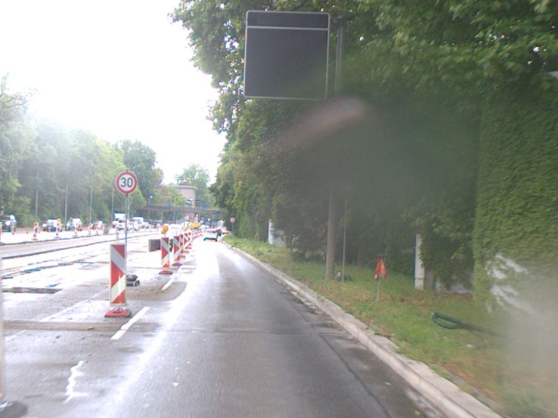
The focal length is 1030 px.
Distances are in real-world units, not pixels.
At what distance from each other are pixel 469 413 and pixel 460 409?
250 millimetres

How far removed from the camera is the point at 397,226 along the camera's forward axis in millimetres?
31005

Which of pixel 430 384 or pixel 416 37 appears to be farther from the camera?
pixel 416 37

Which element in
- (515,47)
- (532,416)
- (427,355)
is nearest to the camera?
(532,416)

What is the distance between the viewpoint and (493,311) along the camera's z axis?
57.8ft

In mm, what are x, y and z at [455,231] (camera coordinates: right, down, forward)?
(3851, 472, 22478)

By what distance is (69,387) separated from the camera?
9914 mm

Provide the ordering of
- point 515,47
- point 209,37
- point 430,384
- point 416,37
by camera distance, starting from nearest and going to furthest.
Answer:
point 430,384
point 515,47
point 416,37
point 209,37

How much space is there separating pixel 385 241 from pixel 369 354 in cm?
2293

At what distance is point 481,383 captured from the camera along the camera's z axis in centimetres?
982

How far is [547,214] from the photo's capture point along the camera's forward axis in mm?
17612

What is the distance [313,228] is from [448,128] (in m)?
19.7

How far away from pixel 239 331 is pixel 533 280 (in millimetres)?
5485

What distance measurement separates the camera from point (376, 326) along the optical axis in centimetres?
1515

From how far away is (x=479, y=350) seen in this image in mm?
12128

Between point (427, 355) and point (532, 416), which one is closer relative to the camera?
point (532, 416)

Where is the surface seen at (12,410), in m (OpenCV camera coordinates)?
(-2.11, 1.52, 8.11)

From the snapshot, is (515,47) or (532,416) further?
(515,47)

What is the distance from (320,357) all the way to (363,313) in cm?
541

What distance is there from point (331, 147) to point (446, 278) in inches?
257

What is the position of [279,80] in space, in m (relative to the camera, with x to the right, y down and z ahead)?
(0.01, -3.49, 29.30)

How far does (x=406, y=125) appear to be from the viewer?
903 inches

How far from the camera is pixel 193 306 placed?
20.4 meters
